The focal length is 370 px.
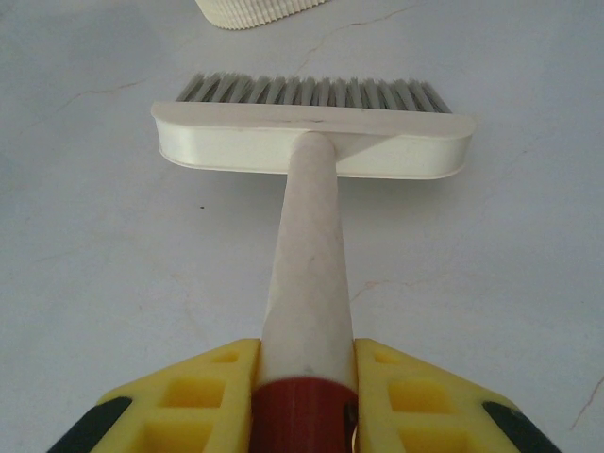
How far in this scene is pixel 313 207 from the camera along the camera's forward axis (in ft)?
0.398

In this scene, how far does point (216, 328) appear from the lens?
0.687 ft

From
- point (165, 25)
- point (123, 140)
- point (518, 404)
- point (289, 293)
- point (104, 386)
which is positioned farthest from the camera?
point (165, 25)

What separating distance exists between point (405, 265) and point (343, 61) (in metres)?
0.165

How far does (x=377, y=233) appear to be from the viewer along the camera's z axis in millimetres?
210

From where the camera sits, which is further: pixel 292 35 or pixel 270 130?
pixel 292 35

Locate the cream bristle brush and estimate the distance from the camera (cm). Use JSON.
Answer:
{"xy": [311, 142], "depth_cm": 15.7}

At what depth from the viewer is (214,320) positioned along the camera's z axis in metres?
0.212

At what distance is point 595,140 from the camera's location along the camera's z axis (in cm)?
20.2

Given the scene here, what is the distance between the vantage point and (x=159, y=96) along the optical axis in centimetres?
31.1

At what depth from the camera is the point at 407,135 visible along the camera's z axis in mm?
162

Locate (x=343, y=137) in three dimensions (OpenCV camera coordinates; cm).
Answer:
(1.9, -3.9, 16.3)

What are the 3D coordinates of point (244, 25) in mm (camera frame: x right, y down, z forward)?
(-48, -173, 317)

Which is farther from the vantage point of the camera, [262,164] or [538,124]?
[538,124]

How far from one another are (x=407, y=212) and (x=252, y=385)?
155 millimetres

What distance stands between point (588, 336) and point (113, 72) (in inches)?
15.84

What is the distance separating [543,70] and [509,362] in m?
0.181

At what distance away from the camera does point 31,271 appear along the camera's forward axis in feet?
0.861
